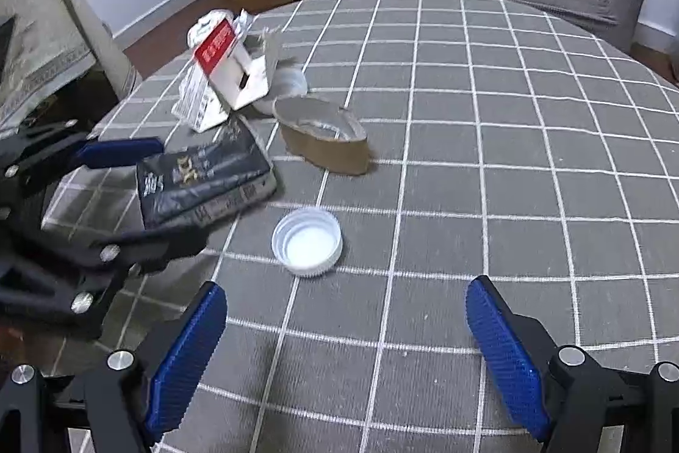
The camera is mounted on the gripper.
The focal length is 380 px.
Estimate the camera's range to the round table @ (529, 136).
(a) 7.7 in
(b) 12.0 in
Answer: a
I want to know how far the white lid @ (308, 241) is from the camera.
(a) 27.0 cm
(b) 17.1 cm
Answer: b
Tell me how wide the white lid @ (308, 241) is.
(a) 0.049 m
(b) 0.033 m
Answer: b
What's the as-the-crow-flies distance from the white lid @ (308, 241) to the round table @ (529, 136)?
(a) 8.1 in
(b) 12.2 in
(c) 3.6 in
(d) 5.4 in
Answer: d
